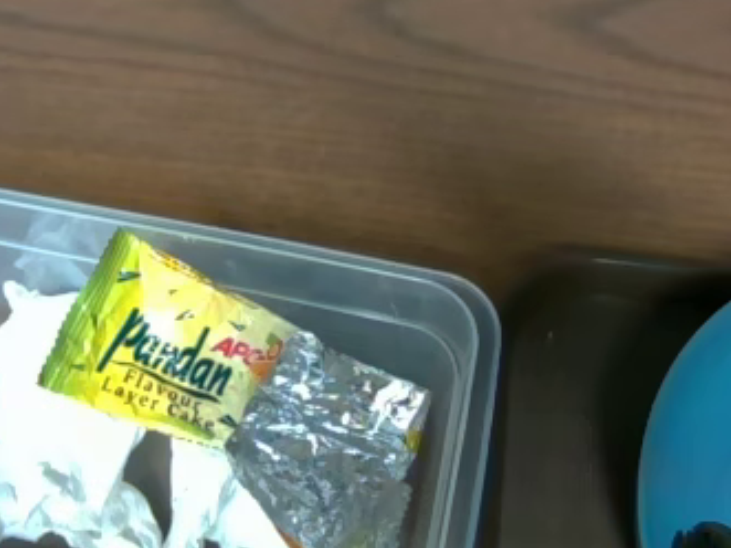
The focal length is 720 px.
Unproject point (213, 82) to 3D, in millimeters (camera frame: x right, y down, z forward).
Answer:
(-82, -101, 384)

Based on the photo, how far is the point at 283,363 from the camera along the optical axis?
0.786 ft

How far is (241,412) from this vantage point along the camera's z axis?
23.9 cm

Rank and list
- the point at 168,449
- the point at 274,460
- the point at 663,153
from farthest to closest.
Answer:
the point at 663,153 > the point at 168,449 > the point at 274,460

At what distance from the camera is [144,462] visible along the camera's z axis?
0.285m

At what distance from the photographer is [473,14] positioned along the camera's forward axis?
401 millimetres

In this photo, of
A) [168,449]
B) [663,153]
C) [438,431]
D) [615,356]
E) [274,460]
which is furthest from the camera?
[663,153]

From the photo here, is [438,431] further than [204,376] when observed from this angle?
Yes

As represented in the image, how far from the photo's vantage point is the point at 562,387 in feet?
1.001

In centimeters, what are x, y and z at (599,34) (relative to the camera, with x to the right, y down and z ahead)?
(12.4, -12.7, 39.3)

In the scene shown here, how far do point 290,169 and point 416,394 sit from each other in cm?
15.4

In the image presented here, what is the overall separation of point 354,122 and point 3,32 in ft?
0.697

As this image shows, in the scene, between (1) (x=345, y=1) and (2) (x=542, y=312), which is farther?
(1) (x=345, y=1)

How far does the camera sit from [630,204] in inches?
13.65

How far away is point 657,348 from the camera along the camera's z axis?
313 millimetres

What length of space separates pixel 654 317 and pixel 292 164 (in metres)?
0.183

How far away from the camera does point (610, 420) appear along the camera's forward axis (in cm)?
29.9

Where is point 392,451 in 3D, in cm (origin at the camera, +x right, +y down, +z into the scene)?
(0.9, 6.0, 24.1)

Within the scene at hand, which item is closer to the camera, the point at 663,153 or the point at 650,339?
the point at 650,339

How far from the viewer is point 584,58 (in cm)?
38.6

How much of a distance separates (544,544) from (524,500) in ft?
0.059

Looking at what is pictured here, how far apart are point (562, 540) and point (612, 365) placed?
77 mm

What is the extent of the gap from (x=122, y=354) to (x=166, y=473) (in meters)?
0.076
